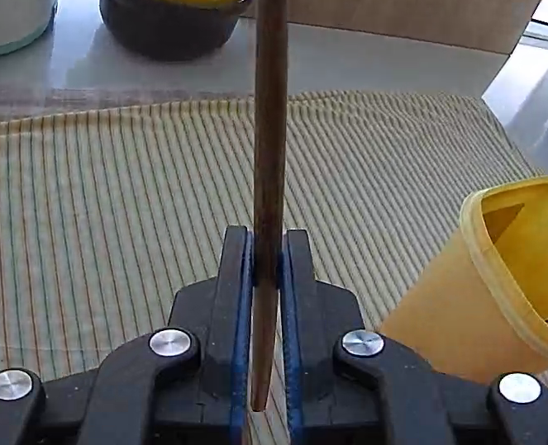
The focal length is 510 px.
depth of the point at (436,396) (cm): 7.3
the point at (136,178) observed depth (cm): 38.3
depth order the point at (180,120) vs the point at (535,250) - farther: point at (180,120)
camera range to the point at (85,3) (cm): 50.8
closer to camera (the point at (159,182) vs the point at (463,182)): point at (159,182)
